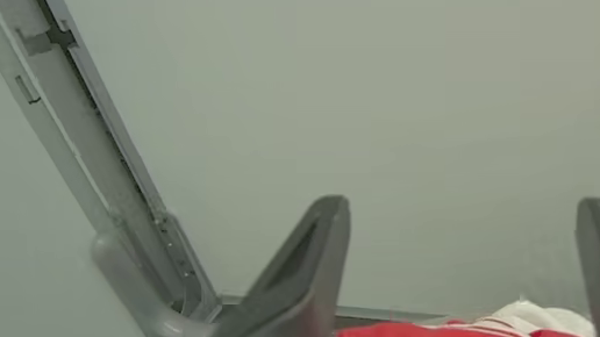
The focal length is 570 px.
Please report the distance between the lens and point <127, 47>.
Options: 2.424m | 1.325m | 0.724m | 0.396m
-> 0.724m
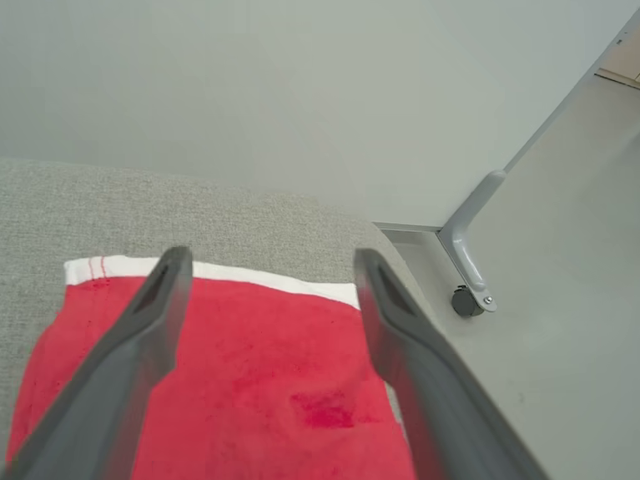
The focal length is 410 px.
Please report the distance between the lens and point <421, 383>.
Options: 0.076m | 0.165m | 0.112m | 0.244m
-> 0.076m
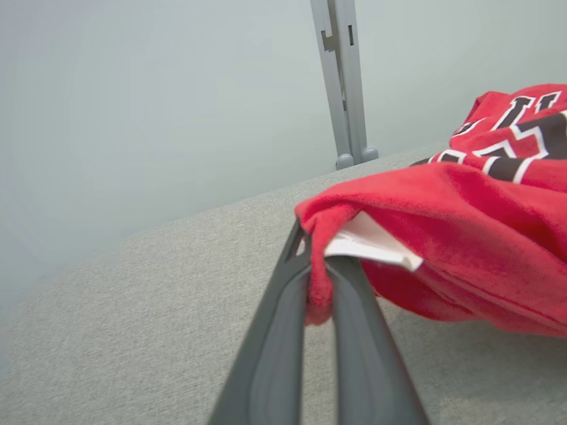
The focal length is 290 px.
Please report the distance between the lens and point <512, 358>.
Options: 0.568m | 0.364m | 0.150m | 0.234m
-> 0.150m
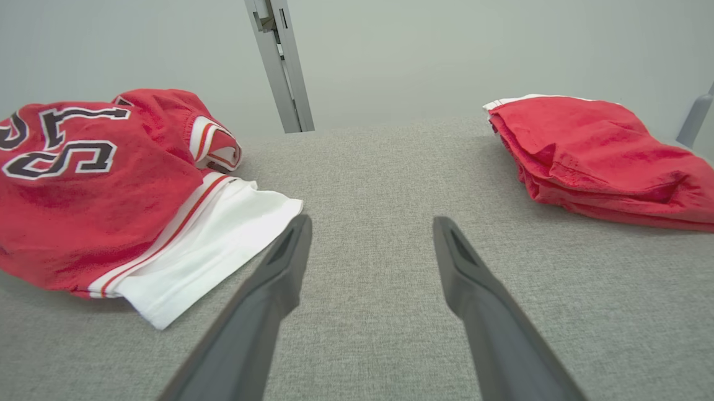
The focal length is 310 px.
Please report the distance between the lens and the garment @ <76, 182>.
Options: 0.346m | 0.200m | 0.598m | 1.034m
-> 0.200m
